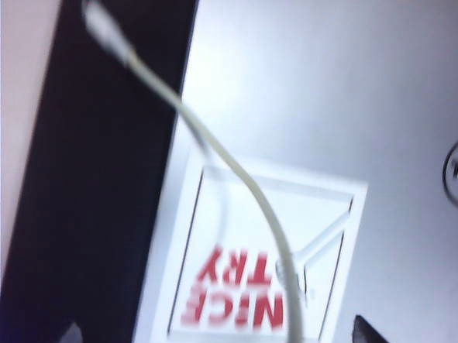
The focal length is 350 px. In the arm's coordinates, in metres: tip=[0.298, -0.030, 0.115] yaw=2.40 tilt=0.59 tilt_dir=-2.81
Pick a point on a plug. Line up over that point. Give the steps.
Plug: pixel (97, 18)
Going straight down, the gripper lands at: (189, 260)
Offset right in the picture ≈ -0.039 m
Offset up in the picture ≈ 0.106 m
Picture right, in the arm's axes = (cos(yaw), sin(yaw)) = (cos(2.40), sin(2.40)) = (-0.737, 0.675)
Picture up, in the arm's axes = (-sin(yaw), cos(yaw)) = (-0.675, -0.737)
Move = offset right × picture right + offset up × picture up = -0.039 × (-0.737, 0.675) + 0.106 × (-0.675, -0.737) = (-0.043, -0.104) m
Target = tip + move = (0.298, -0.030) + (-0.043, -0.104) = (0.255, -0.134) m
Length of the move = √((-0.043)² + (-0.104)²) = 0.113 m
Lined up already (within 0.02 m)? 0.113 ≥ 0.02, so no
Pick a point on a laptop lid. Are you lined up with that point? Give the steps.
Laptop lid: pixel (349, 101)
Going straight down, the gripper lands at: (189, 260)
Offset right in the picture ≈ 0.080 m
Offset up in the picture ≈ 0.077 m
Picture right, in the arm's axes = (cos(yaw), sin(yaw)) = (cos(2.40), sin(2.40)) = (-0.737, 0.675)
Picture up, in the arm's axes = (-sin(yaw), cos(yaw)) = (-0.675, -0.737)
Move = offset right × picture right + offset up × picture up = 0.080 × (-0.737, 0.675) + 0.077 × (-0.675, -0.737) = (-0.111, -0.003) m
Target = tip + move = (0.298, -0.030) + (-0.111, -0.003) = (0.187, -0.033) m
Length of the move = √((-0.111)² + (-0.003)²) = 0.111 m
Lined up (within 0.02 m)? 0.111 ≥ 0.02, so no
